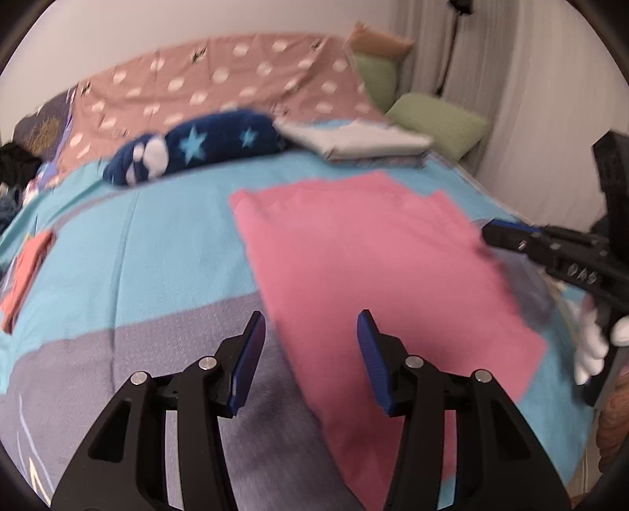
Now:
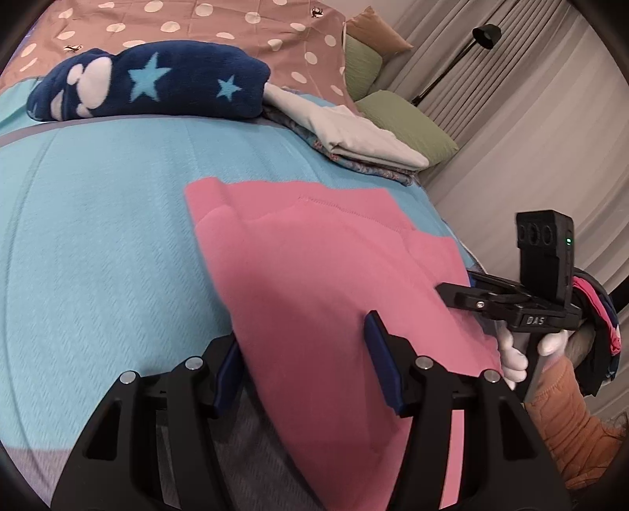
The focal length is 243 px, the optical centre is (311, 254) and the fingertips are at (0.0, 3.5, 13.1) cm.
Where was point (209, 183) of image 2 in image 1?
[239, 193]
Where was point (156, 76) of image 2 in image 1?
[199, 142]
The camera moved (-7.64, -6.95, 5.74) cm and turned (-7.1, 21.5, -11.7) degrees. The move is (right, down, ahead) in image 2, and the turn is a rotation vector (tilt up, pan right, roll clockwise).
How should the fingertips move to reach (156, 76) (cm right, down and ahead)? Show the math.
Same point in image 1: (199, 142)
Lens distortion: too large to triangulate
Depth by eye ~ 15.2 cm
Right of the camera ~ -15.4 cm
Down from the camera ~ -17.6 cm
Offset = (right, down, depth) - fingertips = (-15.4, -17.6, 15.2) - (0.0, 3.5, 13.1) = (-15.4, -21.1, 2.1) cm
Would the fingertips close on that exact spot? no
